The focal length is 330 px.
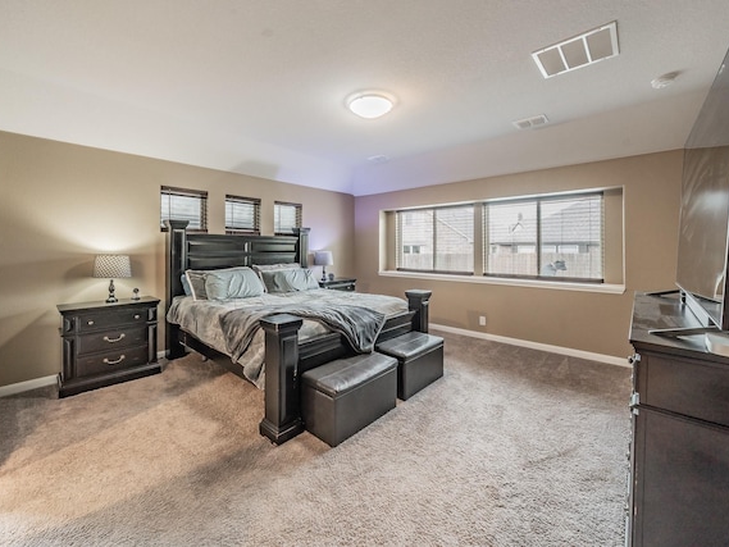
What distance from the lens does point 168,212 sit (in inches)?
161

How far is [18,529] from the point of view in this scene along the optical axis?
152 cm

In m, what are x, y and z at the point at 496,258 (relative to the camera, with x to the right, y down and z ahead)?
(2.00, -0.24, 5.11)

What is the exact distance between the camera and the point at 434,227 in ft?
19.1

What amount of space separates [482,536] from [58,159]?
15.2 feet

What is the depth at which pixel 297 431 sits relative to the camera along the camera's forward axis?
7.80 ft

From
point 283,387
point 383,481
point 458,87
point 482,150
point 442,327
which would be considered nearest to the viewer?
point 383,481

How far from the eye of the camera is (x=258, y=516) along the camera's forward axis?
1.65 metres

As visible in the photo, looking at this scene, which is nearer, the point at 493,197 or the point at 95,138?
the point at 95,138

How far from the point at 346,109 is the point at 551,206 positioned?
10.1ft

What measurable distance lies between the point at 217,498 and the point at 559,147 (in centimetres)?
468

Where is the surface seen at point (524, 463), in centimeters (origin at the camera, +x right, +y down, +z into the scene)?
(101, 120, 213)

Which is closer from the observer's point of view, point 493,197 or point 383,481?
point 383,481

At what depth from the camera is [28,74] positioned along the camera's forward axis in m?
2.69

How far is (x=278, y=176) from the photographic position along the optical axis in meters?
5.09

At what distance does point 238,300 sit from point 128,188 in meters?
1.79

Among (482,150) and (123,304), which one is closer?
(123,304)

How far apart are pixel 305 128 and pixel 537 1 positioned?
2.62m

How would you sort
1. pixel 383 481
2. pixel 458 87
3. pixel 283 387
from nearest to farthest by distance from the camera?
1. pixel 383 481
2. pixel 283 387
3. pixel 458 87

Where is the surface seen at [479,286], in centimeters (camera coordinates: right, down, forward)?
(172, 19, 504)

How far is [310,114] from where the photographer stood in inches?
139

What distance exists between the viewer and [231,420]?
2.57 meters

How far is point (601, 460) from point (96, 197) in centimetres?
500
